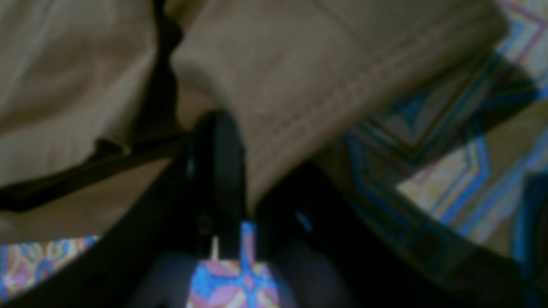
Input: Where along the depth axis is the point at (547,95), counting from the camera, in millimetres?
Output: Around 99 millimetres.
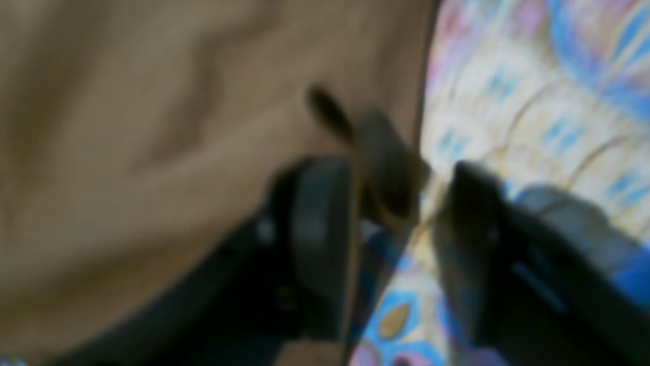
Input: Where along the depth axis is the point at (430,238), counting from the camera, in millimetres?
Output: Around 154 millimetres.
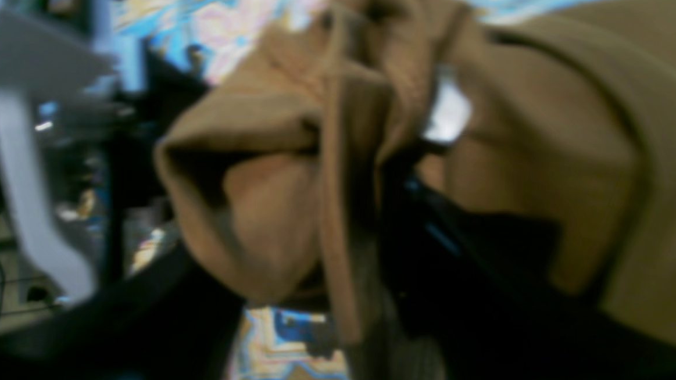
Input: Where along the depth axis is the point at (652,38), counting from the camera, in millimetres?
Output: Around 118 millimetres.
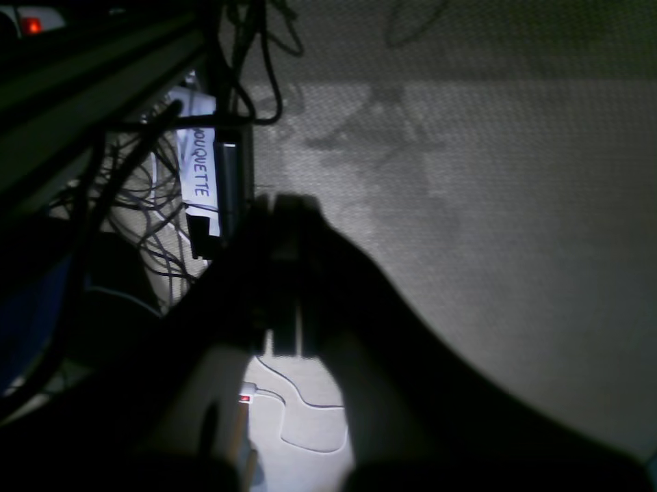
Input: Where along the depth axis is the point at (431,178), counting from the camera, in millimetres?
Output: Around 551 millimetres.
